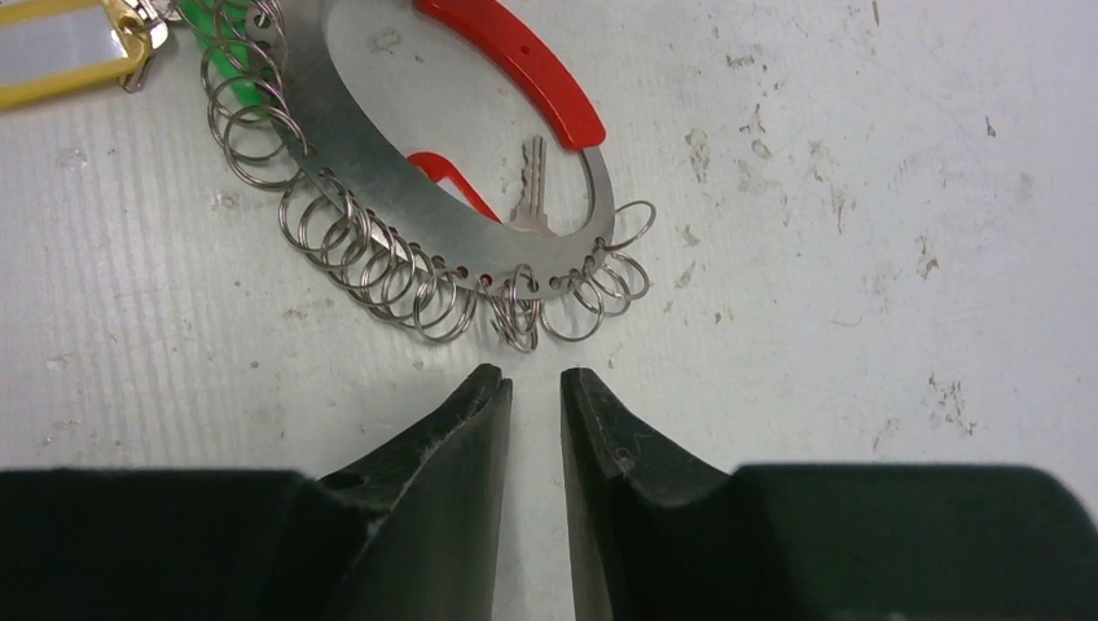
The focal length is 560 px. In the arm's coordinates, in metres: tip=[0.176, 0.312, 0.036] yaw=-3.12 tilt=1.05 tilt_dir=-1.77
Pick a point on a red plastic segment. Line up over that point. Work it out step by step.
Red plastic segment: at (436, 167)
Spot straight below the gripper: (495, 379)
Error right in the image: about -0.022 m
Error up in the image: about 0.067 m
Image right, in the arm's axes = (cos(yaw), sin(yaw)) = (cos(-3.12), sin(-3.12)) = (-1.000, -0.022)
Image up, in the arm's axes = (-sin(yaw), cos(yaw)) = (0.022, -1.000)
Move = error right * image right + error up * image up = -0.022 * (-1.000, -0.022) + 0.067 * (0.022, -1.000) = (0.023, -0.067) m
New position = tip + move = (0.176, 0.312) + (0.023, -0.067) = (0.199, 0.245) m
Distance to move = sqrt(0.023^2 + (-0.067)^2) = 0.071 m
Lined up already (within 0.02 m)? 0.071 >= 0.02, so no
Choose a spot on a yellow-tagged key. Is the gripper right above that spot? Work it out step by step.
Yellow-tagged key: at (74, 42)
Spot straight below the gripper: (495, 379)
Error right in the image: about -0.120 m
Error up in the image: about 0.090 m
Image right, in the arm's axes = (cos(yaw), sin(yaw)) = (cos(-3.12), sin(-3.12)) = (-1.000, -0.022)
Image up, in the arm's axes = (-sin(yaw), cos(yaw)) = (0.022, -1.000)
Move = error right * image right + error up * image up = -0.120 * (-1.000, -0.022) + 0.090 * (0.022, -1.000) = (0.122, -0.087) m
New position = tip + move = (0.176, 0.312) + (0.122, -0.087) = (0.298, 0.225) m
Distance to move = sqrt(0.122^2 + (-0.087)^2) = 0.150 m
Lined up (within 0.02 m)? 0.150 >= 0.02, so no
